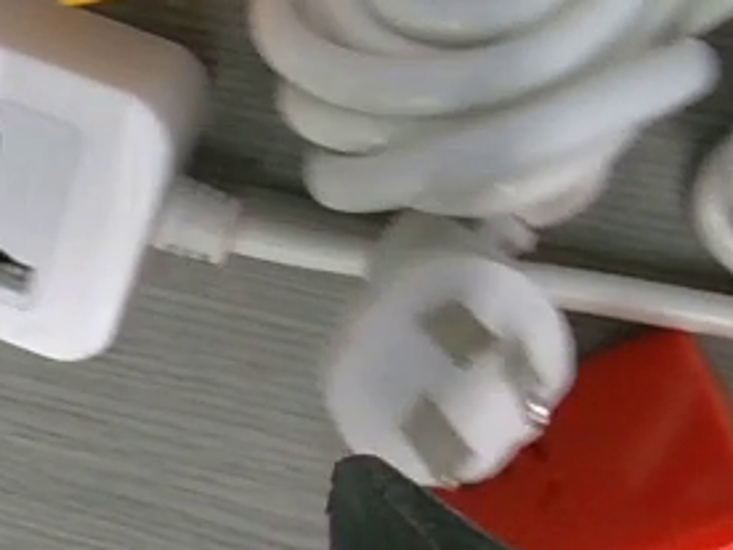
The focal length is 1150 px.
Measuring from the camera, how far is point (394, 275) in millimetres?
167

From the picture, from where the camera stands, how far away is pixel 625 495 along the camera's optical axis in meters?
0.17

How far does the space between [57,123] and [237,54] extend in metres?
0.04

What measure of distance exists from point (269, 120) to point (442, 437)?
0.208ft

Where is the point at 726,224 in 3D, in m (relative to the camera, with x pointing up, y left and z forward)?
(0.007, -0.053, 0.191)

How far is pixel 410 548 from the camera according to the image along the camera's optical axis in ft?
0.36

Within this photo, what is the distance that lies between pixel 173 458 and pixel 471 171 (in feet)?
0.34

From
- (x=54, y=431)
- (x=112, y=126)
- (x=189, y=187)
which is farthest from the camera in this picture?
(x=54, y=431)

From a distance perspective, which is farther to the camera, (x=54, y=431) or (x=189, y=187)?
(x=54, y=431)

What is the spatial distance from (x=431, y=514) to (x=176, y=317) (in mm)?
107

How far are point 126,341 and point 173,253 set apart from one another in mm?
21

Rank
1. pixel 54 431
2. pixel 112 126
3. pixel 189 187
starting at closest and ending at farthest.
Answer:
pixel 112 126 < pixel 189 187 < pixel 54 431

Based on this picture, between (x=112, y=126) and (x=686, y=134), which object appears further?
(x=686, y=134)

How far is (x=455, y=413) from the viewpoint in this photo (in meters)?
0.17

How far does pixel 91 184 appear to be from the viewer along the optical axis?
0.17m

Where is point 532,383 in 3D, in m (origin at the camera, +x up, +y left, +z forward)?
(-0.016, -0.023, 0.173)

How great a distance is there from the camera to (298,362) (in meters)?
0.22

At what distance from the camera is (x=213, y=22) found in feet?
0.64

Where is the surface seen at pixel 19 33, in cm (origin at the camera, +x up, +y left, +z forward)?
(3.7, 5.3, 17.2)

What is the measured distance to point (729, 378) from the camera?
21.7cm

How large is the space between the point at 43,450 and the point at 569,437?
10.5cm

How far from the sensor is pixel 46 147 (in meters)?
0.17
